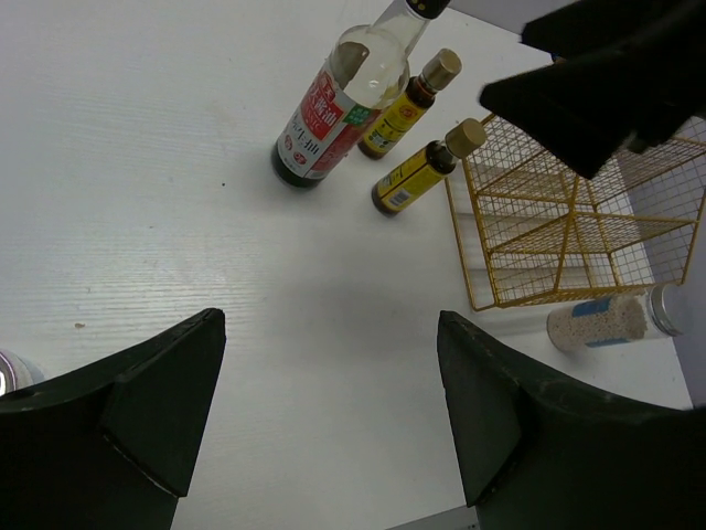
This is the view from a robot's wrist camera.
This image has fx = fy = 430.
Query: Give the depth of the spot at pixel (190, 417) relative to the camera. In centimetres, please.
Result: 11.7 cm
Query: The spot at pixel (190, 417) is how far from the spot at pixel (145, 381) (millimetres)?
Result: 31 mm
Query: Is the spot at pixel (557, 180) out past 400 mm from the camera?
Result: Yes
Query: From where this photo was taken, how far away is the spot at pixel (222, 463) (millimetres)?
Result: 361 mm
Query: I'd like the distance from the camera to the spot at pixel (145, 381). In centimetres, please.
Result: 9.1 cm
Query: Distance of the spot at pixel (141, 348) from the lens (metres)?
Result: 0.103 m
